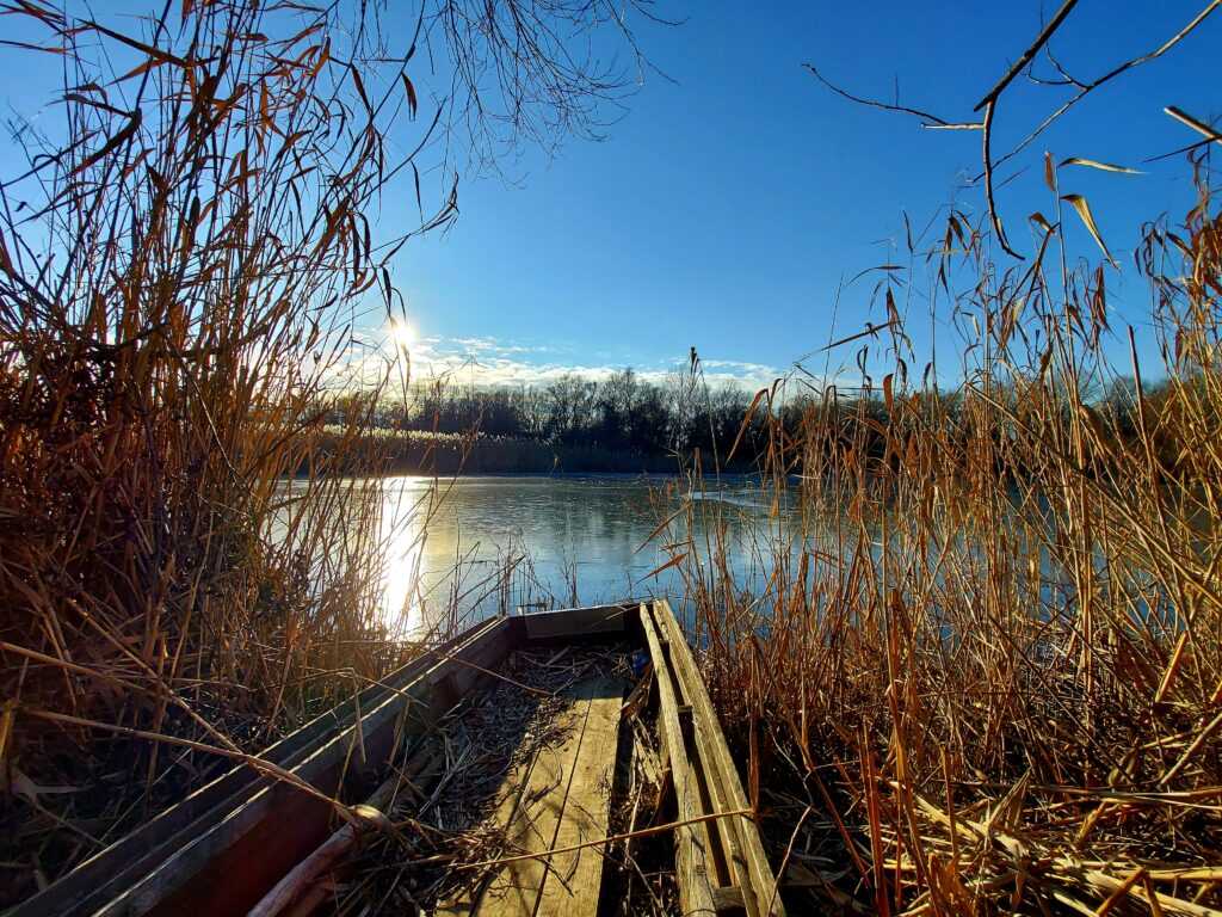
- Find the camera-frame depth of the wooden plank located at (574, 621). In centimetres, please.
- About 499.9 centimetres.
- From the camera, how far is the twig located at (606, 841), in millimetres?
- Roughly 2052 millimetres from the viewpoint.
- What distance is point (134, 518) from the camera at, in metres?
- Roughly 2.725 metres from the viewpoint.
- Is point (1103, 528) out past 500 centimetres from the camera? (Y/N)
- N
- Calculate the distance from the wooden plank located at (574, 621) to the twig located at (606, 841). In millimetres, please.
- Approximately 2956 millimetres.
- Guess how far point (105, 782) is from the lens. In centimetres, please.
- Close to 255.4 centimetres.
